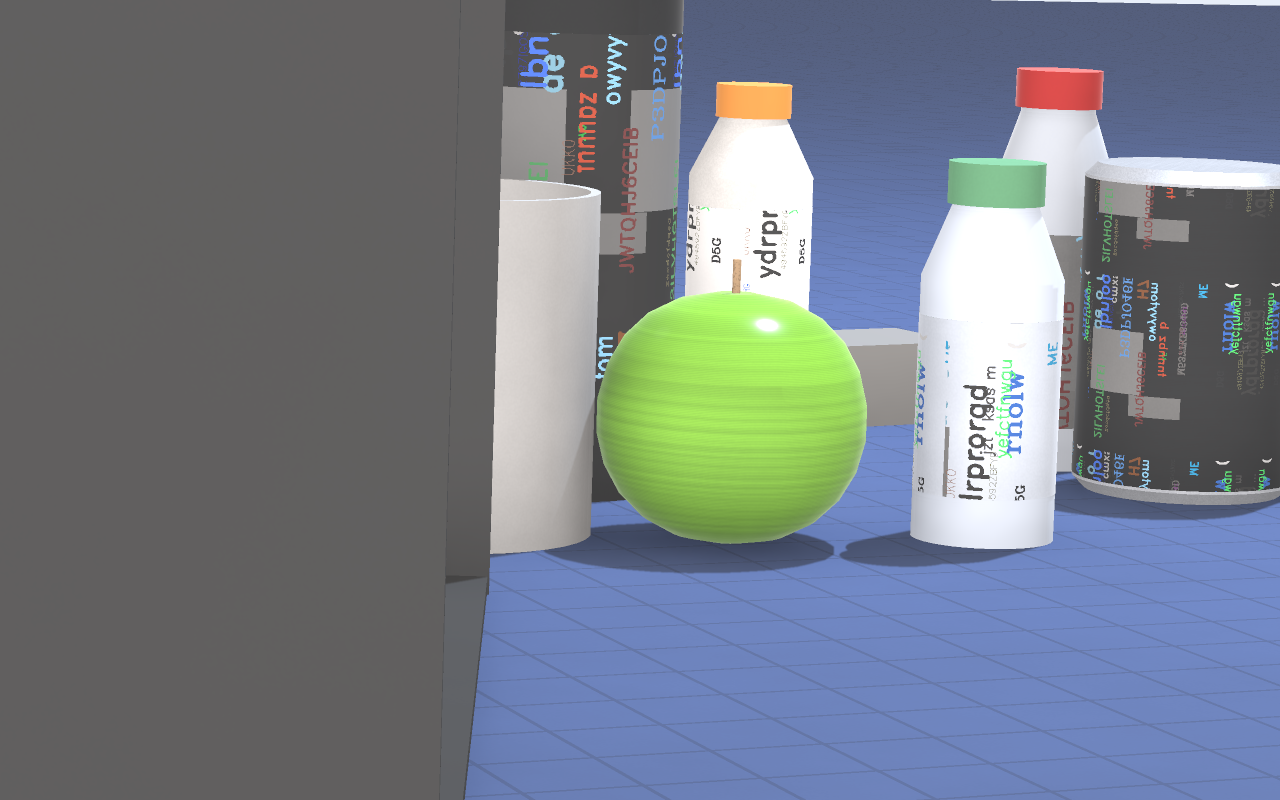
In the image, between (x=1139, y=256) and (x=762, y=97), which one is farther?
(x=762, y=97)

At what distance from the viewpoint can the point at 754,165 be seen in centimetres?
159.1

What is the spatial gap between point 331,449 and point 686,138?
241.3 cm

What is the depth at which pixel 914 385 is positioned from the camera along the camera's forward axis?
4.958 ft

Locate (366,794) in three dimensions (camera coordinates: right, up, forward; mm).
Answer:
(-43, -62, 640)

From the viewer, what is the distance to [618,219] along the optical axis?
129.6cm

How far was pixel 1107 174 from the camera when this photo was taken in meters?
1.343

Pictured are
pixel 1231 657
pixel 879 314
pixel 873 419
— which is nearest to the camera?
pixel 1231 657

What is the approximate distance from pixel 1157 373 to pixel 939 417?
12.2cm

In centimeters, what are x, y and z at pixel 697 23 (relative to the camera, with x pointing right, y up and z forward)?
(7.4, 48.3, 520.4)

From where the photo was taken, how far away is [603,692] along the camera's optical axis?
1.008 m

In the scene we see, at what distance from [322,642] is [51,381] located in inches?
2.31

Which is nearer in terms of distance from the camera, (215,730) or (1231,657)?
(215,730)

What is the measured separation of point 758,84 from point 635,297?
1.051 ft

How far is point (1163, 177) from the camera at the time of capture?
1.328 m

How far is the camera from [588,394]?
4.023 ft

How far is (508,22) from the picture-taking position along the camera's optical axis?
128.8 centimetres

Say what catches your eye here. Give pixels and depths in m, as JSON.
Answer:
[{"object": "bottle", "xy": [989, 364], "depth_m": 1.233}]
